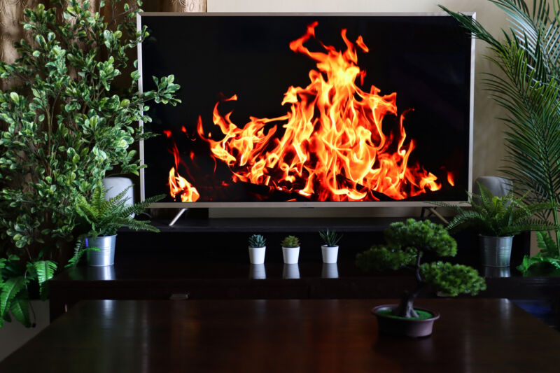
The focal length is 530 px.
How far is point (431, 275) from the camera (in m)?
1.245
